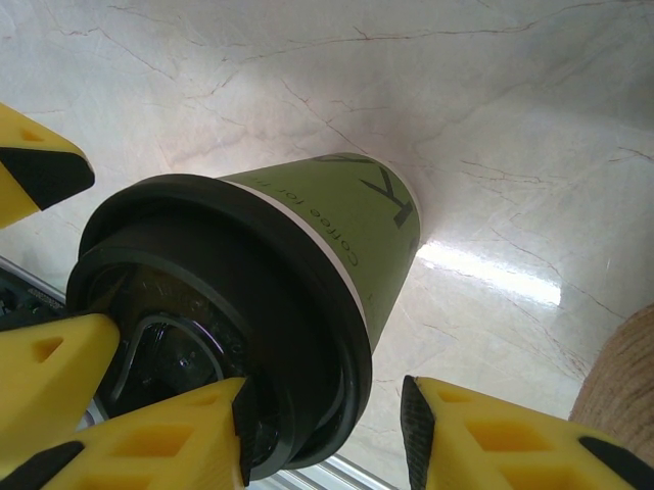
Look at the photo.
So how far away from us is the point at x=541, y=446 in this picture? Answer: Approximately 6.1 centimeters.
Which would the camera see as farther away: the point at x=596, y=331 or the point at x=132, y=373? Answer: The point at x=596, y=331 lies farther out.
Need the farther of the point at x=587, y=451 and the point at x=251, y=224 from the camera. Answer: The point at x=251, y=224 is farther.
